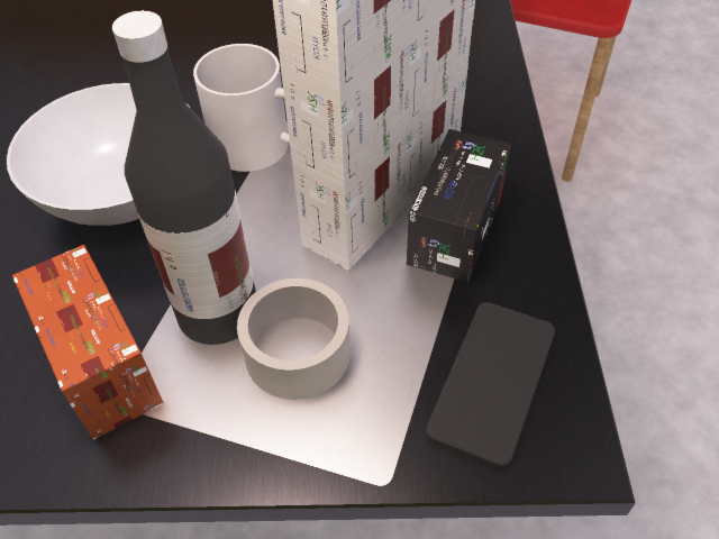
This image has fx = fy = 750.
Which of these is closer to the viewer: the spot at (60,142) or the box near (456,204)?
box near (456,204)
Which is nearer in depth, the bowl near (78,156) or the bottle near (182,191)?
bottle
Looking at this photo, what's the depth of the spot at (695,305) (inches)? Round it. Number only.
67
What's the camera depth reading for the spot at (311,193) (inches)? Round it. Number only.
26
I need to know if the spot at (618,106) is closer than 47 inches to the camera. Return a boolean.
false
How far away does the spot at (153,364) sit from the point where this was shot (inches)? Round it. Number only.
26
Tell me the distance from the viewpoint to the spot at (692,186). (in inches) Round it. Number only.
76
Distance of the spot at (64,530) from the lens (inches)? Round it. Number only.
55
